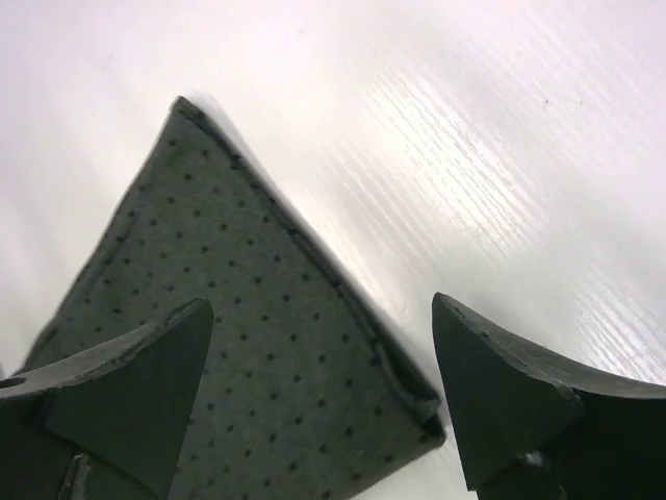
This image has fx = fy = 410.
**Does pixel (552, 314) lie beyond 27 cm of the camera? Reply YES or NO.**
NO

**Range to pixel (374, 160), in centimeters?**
22.4 cm

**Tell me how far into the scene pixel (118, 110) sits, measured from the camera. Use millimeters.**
321 mm

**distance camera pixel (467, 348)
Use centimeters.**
11.1 cm

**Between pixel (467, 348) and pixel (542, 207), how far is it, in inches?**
4.2 in

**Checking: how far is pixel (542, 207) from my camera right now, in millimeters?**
188 mm

